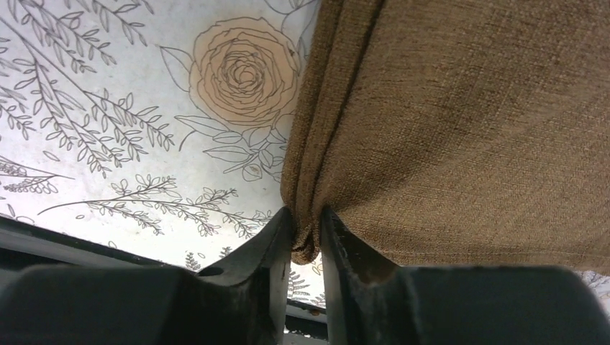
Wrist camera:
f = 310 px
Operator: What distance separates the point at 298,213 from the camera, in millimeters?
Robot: 142 mm
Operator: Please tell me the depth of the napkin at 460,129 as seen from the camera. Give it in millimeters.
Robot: 122 mm
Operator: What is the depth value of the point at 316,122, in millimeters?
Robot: 116 mm
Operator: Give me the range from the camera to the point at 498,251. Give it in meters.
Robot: 0.180 m
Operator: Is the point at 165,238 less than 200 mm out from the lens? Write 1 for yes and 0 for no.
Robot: 1
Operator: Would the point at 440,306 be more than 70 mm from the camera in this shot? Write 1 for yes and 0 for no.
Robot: 0
